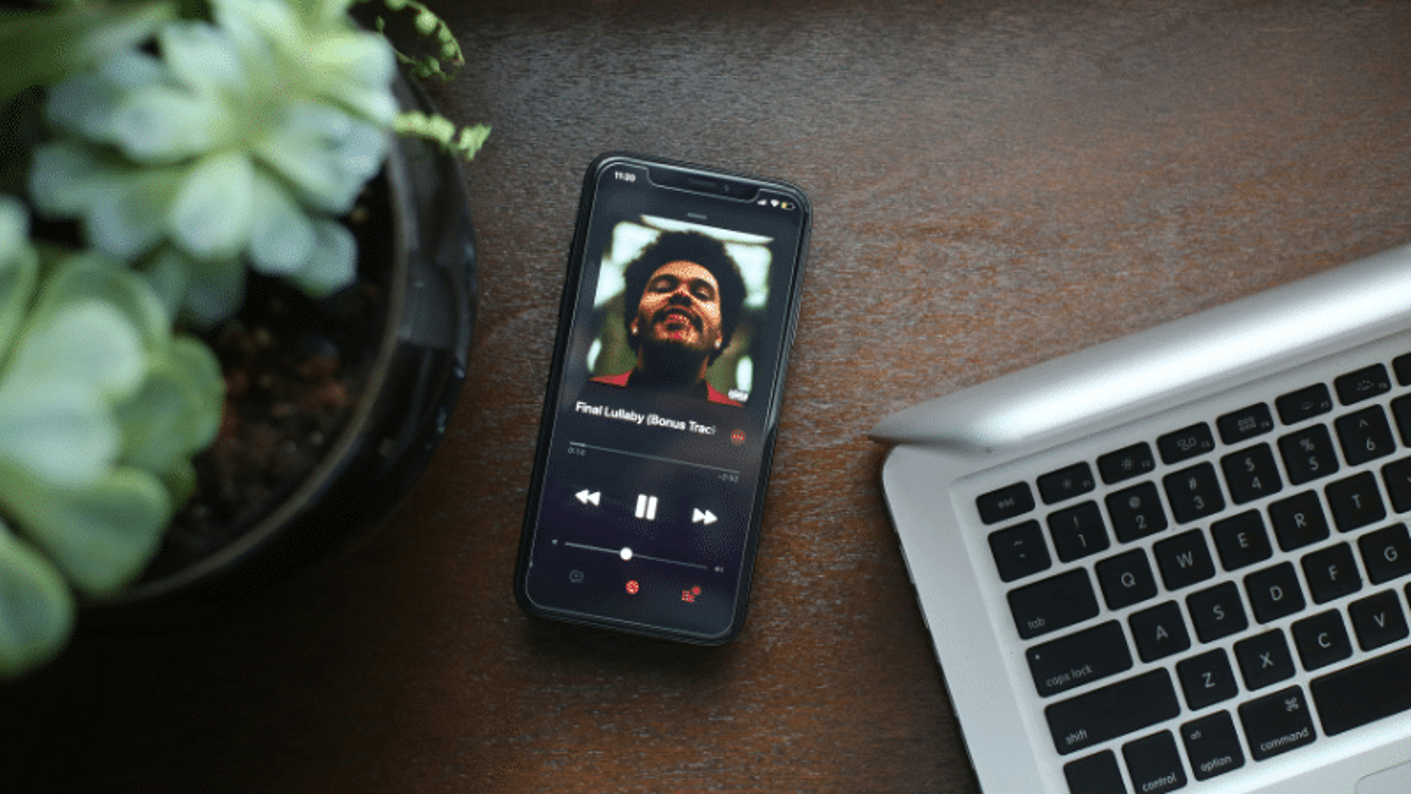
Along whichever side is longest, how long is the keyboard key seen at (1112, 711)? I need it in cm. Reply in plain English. The true length of the keyboard key seen at (1112, 711), not its pixel size, is 4.1 cm.
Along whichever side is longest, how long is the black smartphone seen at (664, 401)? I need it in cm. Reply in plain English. The true length of the black smartphone seen at (664, 401), not its pixel size, is 15.6 cm.
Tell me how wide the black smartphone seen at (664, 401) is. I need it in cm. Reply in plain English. To fit around the black smartphone seen at (664, 401), the fingers should spread 7.6 cm.
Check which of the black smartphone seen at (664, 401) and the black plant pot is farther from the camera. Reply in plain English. Looking at the black smartphone seen at (664, 401) and the black plant pot, the one further back is the black smartphone.
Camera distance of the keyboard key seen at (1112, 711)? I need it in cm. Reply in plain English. From where the picture was taken, the keyboard key seen at (1112, 711) is about 37.5 cm away.
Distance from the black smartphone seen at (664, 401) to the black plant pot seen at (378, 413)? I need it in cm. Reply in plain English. The distance from the black plant pot seen at (378, 413) to the black smartphone seen at (664, 401) is 13.8 cm.
